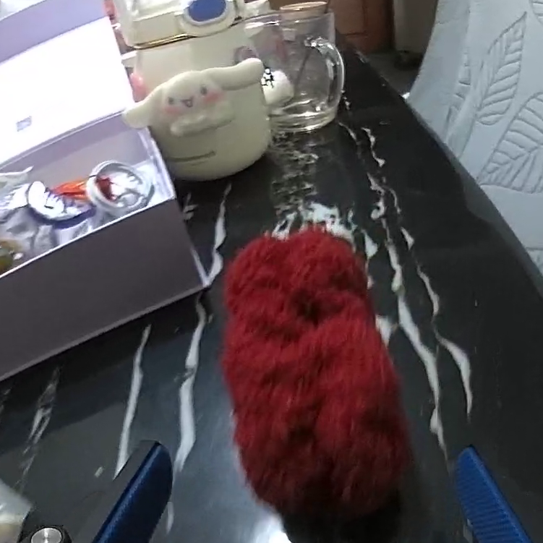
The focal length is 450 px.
How far would I have to move to get from the box at (50,309) to the fuzzy red yarn roll at (317,381) in a straight line? Report lengths in m.
0.165 m.

Which object has the greater depth, the fuzzy red yarn roll at (317,381) or the white character kettle at (202,99)?
The white character kettle.

From the camera, how far is the box at (50,309)? Report lengths in m.
0.202 m.

